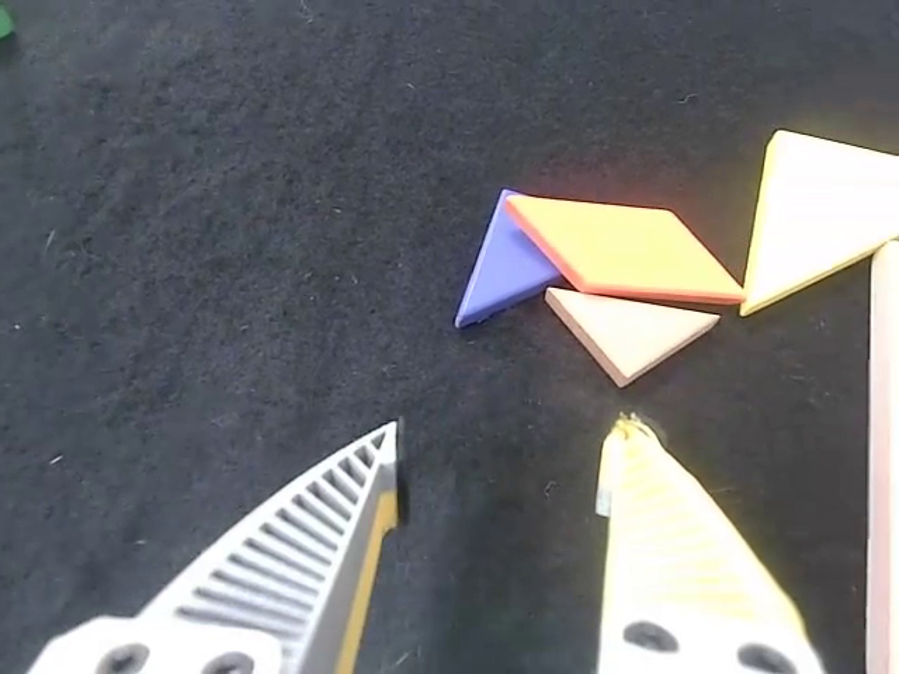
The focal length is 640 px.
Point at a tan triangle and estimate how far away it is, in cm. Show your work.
Location: (630, 332)
Edges: (618, 386), (633, 300)
Span in pixels = √((633 − 618)² + (386 − 300)²) = 87 px
Physical span ≈ 2.5 cm
Depth = focal length × physical span ÷ span in pixels = 640 × 2.5 ÷ 87 = 18.4 cm
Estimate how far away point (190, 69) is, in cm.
23.5
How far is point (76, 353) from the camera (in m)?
0.19
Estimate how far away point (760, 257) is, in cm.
19.0
